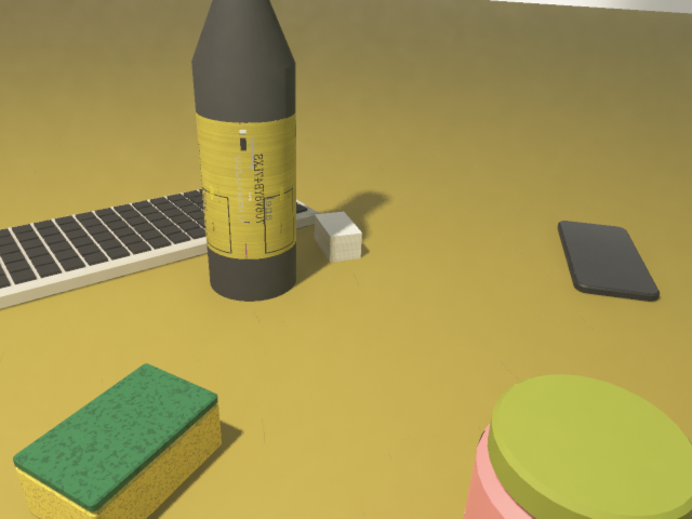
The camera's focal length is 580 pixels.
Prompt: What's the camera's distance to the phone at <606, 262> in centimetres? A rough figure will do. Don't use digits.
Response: fifty-six centimetres

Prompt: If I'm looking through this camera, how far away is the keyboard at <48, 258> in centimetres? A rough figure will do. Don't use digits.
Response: fifty centimetres

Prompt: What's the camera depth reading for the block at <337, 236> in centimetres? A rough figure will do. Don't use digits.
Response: fifty-four centimetres

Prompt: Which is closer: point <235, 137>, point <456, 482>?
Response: point <456, 482>

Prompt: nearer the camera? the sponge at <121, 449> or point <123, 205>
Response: the sponge at <121, 449>

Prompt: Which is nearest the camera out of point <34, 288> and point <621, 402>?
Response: point <621, 402>

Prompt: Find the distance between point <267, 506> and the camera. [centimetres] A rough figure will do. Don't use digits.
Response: thirty-one centimetres

